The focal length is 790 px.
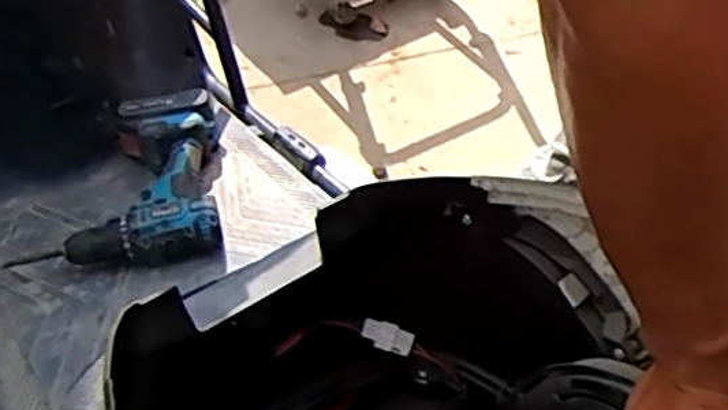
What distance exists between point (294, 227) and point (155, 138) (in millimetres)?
200

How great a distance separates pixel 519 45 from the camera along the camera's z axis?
173.6 centimetres

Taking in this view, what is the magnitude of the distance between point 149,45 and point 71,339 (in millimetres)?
414

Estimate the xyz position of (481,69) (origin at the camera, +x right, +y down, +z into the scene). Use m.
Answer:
(0.249, -0.289, 1.686)

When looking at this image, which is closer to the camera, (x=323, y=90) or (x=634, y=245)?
(x=634, y=245)

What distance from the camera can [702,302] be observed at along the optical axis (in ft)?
1.142

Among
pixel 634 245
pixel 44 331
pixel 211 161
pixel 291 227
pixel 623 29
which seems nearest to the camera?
pixel 623 29

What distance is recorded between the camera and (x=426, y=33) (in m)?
1.789

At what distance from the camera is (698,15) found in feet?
0.801

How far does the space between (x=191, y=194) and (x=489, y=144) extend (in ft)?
2.717

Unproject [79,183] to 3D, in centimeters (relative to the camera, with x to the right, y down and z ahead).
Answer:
(-34.9, -2.6, 95.7)

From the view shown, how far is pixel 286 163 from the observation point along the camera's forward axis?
97.6 cm

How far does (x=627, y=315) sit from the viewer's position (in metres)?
0.555

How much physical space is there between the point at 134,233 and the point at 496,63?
109.2 cm

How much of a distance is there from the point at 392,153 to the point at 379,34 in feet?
1.269

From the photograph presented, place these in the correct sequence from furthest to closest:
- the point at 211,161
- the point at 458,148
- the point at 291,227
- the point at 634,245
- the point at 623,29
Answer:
the point at 458,148
the point at 211,161
the point at 291,227
the point at 634,245
the point at 623,29

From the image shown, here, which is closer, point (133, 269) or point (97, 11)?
point (133, 269)

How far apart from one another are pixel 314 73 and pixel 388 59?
164 mm

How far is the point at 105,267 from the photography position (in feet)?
2.745

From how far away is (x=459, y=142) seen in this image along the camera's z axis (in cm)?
155.2

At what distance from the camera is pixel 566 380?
21.00 inches

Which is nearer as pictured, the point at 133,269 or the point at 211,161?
the point at 133,269

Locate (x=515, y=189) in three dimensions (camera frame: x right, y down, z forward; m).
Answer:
(0.091, -0.009, 0.480)
